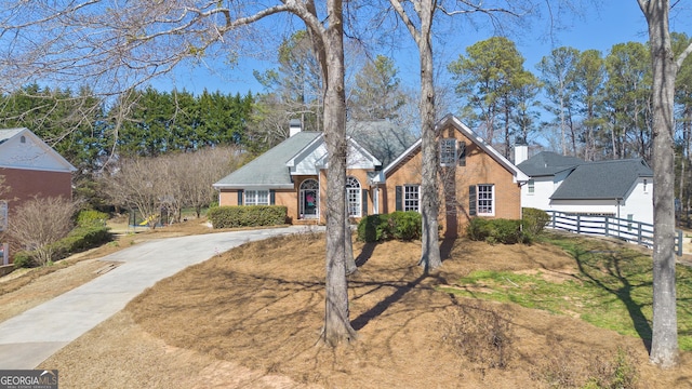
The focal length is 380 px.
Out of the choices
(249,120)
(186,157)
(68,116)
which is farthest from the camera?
(249,120)

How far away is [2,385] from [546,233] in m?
19.4

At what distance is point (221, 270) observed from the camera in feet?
35.1

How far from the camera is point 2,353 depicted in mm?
5824

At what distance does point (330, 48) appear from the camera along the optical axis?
5961 mm

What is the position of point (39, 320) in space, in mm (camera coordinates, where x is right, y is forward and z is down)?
(-5907, 7355, 2427)

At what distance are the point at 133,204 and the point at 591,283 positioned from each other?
28.8 m

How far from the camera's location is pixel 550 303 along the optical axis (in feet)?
26.6

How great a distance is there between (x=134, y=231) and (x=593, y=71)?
45193 millimetres

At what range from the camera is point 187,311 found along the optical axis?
24.3 feet

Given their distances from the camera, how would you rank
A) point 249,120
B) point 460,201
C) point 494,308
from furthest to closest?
point 249,120, point 460,201, point 494,308

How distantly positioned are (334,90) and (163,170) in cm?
2329

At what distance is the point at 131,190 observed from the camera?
25516 mm

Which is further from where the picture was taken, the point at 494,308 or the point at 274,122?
the point at 274,122

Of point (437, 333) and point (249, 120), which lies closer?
point (437, 333)

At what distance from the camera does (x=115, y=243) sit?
15.9 m

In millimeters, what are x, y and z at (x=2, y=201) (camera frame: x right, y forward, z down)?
(-16328, 18156, 334)

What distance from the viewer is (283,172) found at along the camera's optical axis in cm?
2297

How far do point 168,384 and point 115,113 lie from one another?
4.02m

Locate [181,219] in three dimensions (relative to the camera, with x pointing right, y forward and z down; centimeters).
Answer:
(-1205, 2791, 186)

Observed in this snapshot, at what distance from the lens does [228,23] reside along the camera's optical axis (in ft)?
19.9

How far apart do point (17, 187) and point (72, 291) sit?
15.3m

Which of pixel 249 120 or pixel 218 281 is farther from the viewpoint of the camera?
pixel 249 120
